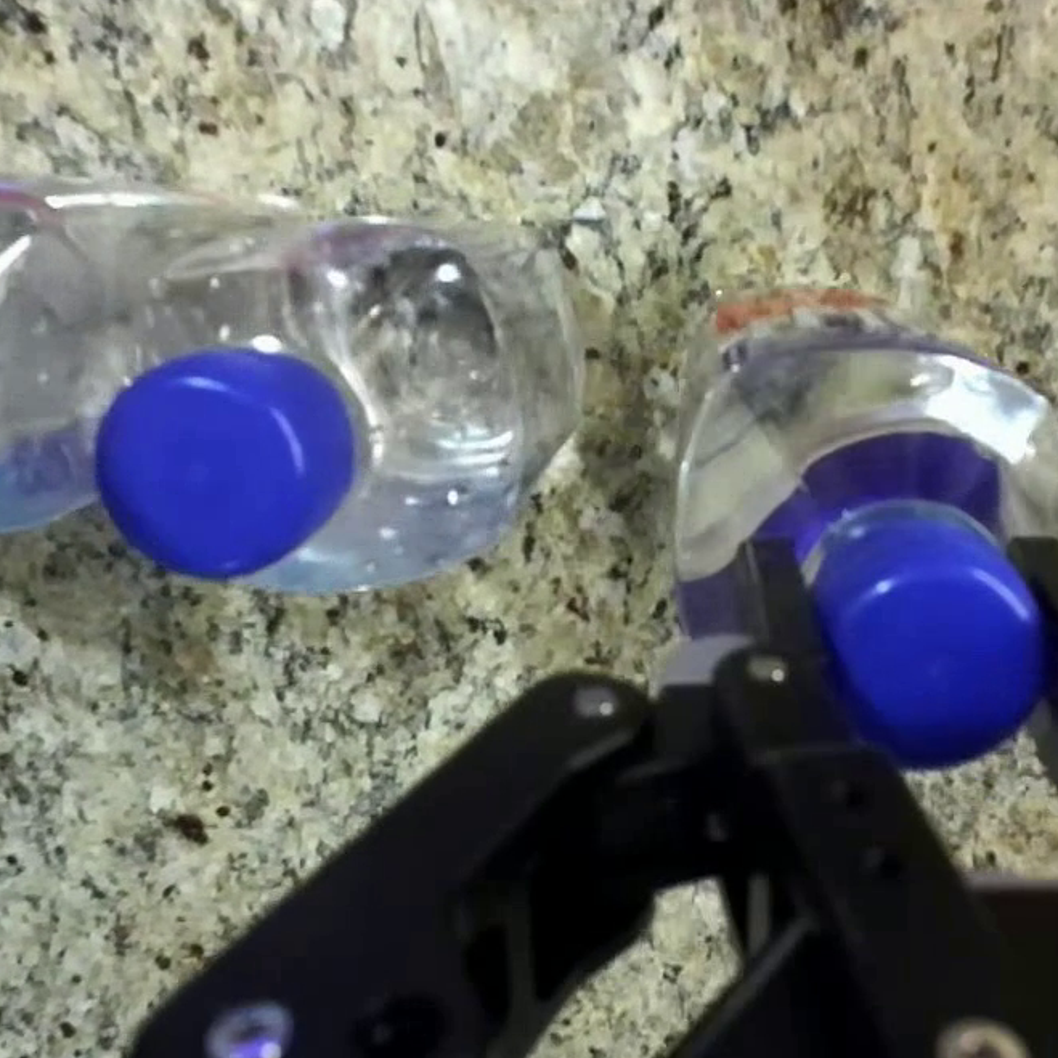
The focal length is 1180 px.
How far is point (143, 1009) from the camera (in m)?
0.379
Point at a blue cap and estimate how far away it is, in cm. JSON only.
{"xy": [223, 453], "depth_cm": 15.2}
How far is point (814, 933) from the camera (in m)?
0.085
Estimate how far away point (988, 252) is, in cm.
32.2
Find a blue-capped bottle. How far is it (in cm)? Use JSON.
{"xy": [339, 421], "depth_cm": 16.9}
